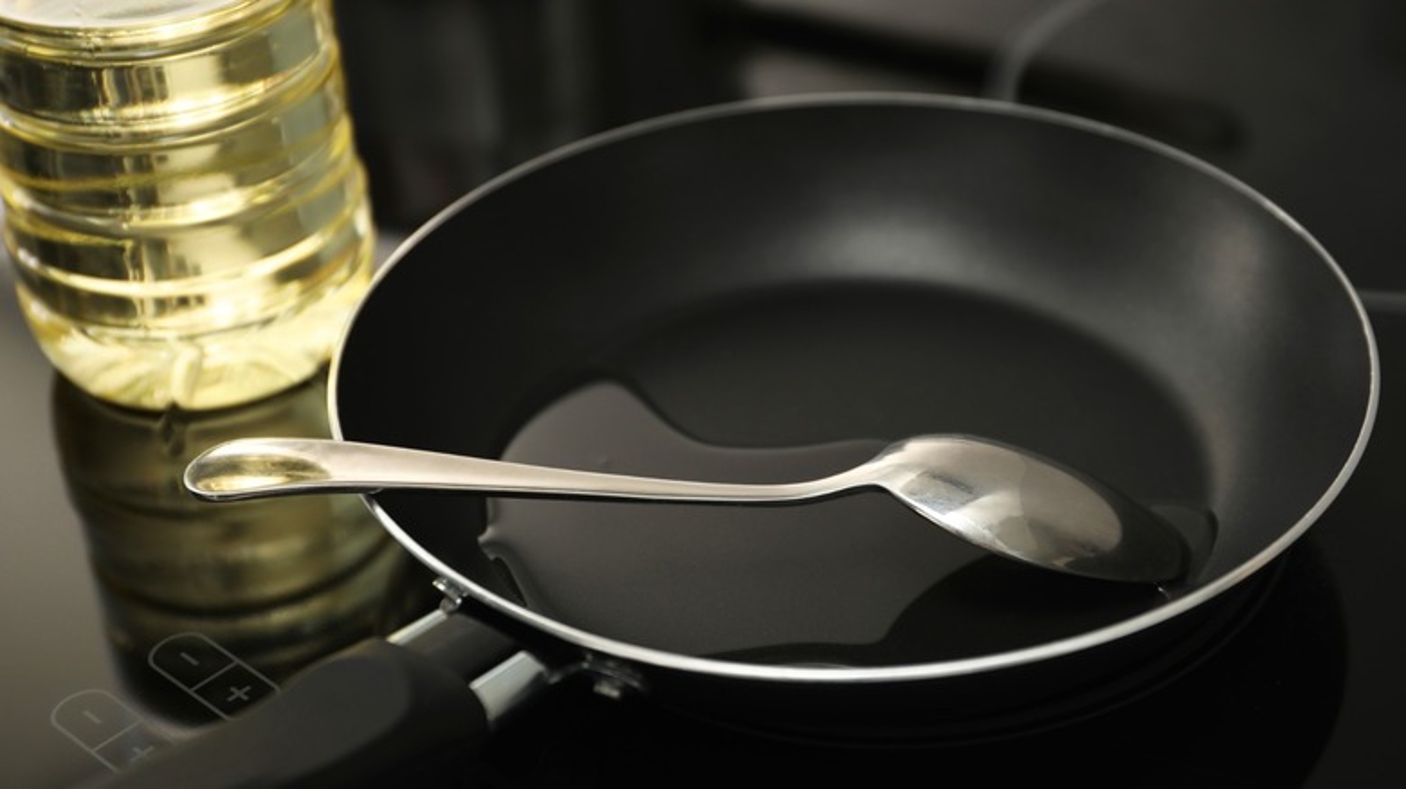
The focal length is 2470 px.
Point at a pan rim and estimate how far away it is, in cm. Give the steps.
Pixel: (912, 669)
Opposite edges: (328, 417), (1374, 402)
Size in the image = √((1374 − 328)² + (417 − 402)²) = 1046 px
True size ≈ 20.0 cm
Depth = focal length × true size ÷ size in the image = 2470 × 20.0 ÷ 1046 = 47.2 cm
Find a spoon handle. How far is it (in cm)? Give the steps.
Pixel: (435, 471)
Opposite edges: (191, 465), (835, 492)
Size in the image = √((835 − 191)² + (492 − 465)²) = 645 px
True size ≈ 13.5 cm
Depth = focal length × true size ÷ size in the image = 2470 × 13.5 ÷ 645 = 51.7 cm
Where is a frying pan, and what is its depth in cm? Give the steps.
Pixel: (835, 366)
Opposite edges: (339, 411), (1376, 384)
Size in the image = √((1376 − 339)² + (411 − 384)²) = 1037 px
True size ≈ 25.3 cm
Depth = focal length × true size ÷ size in the image = 2470 × 25.3 ÷ 1037 = 60.3 cm
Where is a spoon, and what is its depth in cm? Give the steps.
Pixel: (907, 472)
Opposite edges: (200, 458), (1181, 537)
Size in the image = √((1181 − 200)² + (537 − 458)²) = 984 px
True size ≈ 21.0 cm
Depth = focal length × true size ÷ size in the image = 2470 × 21.0 ÷ 984 = 52.7 cm
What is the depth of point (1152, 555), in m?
0.530
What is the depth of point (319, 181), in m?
0.603
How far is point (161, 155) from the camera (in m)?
0.573
